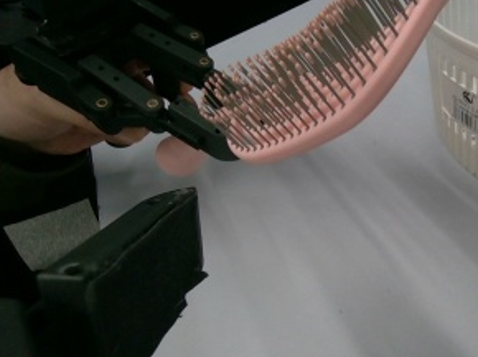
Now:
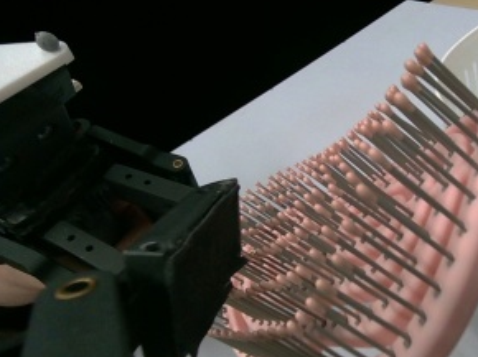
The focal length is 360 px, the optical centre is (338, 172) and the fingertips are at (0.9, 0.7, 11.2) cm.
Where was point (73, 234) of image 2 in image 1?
[102, 66]
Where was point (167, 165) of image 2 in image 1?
[186, 34]
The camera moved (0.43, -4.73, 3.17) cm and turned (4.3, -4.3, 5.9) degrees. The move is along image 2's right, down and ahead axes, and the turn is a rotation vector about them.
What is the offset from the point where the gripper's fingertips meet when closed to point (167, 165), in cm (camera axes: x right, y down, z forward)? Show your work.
In image 1: (186, 34)
Lens distortion: small
Corrected for the turn = (186, 34) rotated by (-4.3, 4.3, -5.9) degrees = (209, 82)
Shift in y = 82 - 165 = -83 px
Pixels from centre = 82 - 172 = -90 px
Depth = (focal length * move down - pixels from centre * move ahead) / shift = (360 * (-4.73) - (-90) * 3.17) / (-83) = (-1702.8 - (-285.3)) / (-83) = -1417.5 / (-83) = 17.1 cm
Right of the camera = (x - centre x) * depth / focal length = (167 - 338) * 17.1 / 360 = -8.1 cm
Down from the camera = (y - centre y) * depth / focal length = (165 - 172) * 17.1 / 360 = -0.3 cm
From the fingertips = (right, down, depth) - fingertips = (-8.1, -0.3, 17.1) - (0.9, 0.7, 11.2) = (-9.0, -1.0, 5.9) cm
Would closing now pinch that exact spot? no
